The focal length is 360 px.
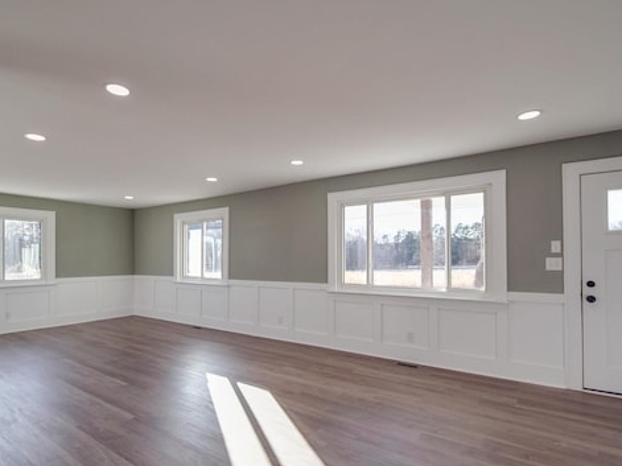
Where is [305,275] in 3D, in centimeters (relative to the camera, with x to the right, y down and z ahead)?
(-10, 66, 546)

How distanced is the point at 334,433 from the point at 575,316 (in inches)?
106

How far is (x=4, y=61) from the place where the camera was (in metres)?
2.09

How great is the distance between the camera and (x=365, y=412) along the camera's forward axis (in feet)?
9.73

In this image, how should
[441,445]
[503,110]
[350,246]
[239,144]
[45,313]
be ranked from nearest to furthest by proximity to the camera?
[441,445]
[503,110]
[239,144]
[350,246]
[45,313]

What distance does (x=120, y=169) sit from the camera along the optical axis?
4599 mm

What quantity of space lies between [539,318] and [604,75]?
232cm

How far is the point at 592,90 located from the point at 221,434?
3.61 metres

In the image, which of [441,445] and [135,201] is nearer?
[441,445]

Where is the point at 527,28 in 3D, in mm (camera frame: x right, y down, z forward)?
(1087, -1027, 1997)

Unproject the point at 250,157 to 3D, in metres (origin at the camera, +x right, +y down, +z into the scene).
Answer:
(-0.72, -0.86, 4.21)

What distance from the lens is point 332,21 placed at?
1.87 meters

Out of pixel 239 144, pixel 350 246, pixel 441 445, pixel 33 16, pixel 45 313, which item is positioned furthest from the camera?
pixel 45 313

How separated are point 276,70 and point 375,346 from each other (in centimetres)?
364

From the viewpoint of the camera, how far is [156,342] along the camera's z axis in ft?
17.4

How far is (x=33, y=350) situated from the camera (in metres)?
4.73

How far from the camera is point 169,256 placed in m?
7.44

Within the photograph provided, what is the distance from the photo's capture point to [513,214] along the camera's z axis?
403cm

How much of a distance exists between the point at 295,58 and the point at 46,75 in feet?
5.24

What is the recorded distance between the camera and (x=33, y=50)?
2000 mm

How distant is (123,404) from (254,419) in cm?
123

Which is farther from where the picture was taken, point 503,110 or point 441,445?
point 503,110

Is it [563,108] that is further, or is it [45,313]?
[45,313]
